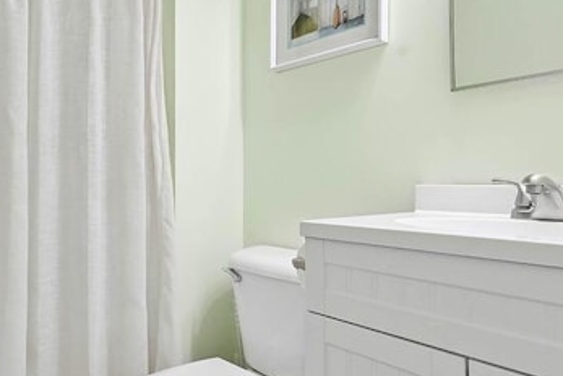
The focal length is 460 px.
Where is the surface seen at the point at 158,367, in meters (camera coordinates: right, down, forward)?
(-0.43, 0.61, 1.52)

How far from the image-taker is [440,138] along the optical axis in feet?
4.30

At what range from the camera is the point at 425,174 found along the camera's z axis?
4.37 feet

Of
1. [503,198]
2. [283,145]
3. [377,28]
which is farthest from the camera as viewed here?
[283,145]

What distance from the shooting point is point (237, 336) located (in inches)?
65.2

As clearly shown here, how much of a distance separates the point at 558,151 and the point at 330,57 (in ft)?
2.20

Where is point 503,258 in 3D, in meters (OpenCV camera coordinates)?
(0.30, 0.10, 0.72)

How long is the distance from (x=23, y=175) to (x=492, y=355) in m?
1.15

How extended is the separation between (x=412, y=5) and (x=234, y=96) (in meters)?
0.70

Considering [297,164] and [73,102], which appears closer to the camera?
[73,102]

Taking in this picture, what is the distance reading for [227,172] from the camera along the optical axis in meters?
1.75

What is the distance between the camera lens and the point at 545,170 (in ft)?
3.81

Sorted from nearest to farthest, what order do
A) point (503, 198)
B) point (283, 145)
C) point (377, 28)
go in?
point (503, 198) < point (377, 28) < point (283, 145)

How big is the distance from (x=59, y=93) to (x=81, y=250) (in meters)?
0.50

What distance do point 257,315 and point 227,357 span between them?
0.44 metres

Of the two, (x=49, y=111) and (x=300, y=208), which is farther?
(x=300, y=208)

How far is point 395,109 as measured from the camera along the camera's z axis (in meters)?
1.40

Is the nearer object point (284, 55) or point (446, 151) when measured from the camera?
point (446, 151)

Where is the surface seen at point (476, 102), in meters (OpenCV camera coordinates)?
(0.47, -0.21, 1.26)

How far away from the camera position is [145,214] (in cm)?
147

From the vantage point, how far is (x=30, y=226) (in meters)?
1.25

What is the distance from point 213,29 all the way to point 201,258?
0.86 meters

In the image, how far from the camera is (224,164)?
174cm
